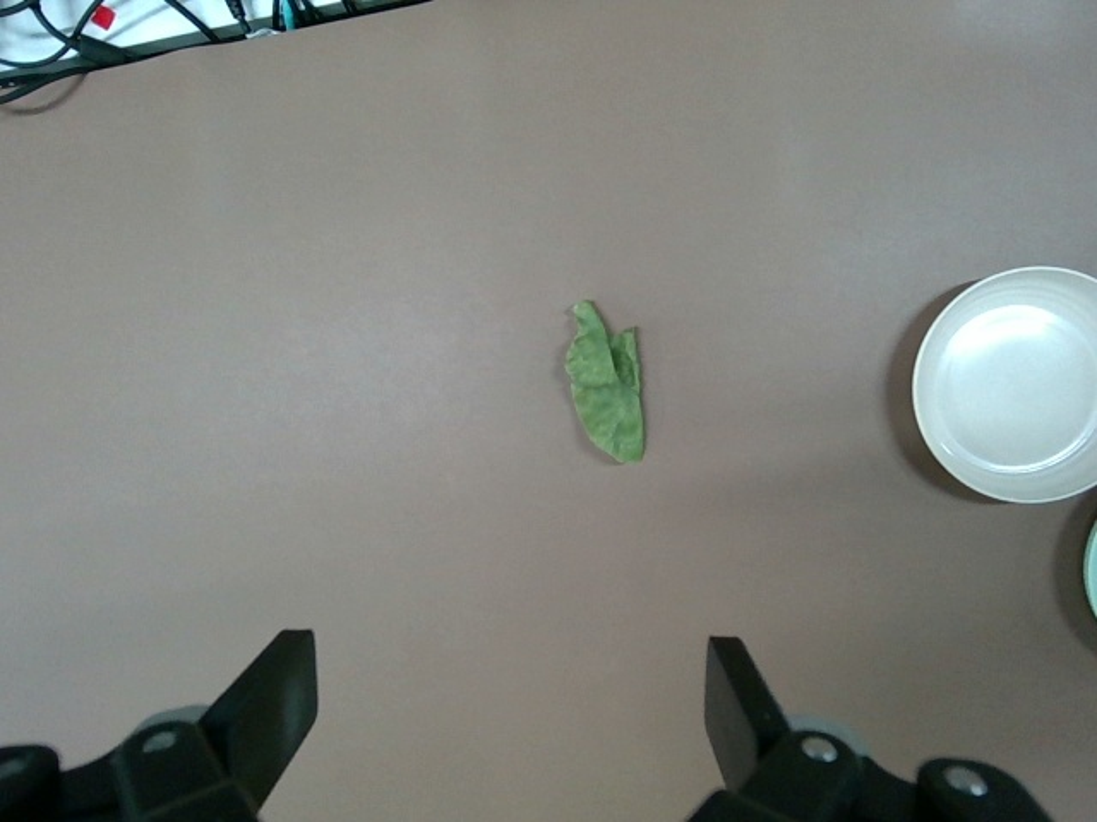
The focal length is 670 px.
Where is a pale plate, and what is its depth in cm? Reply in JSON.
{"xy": [1007, 358], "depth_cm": 56.6}
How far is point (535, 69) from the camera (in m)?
0.58
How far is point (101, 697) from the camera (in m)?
0.64
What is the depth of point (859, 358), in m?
0.58
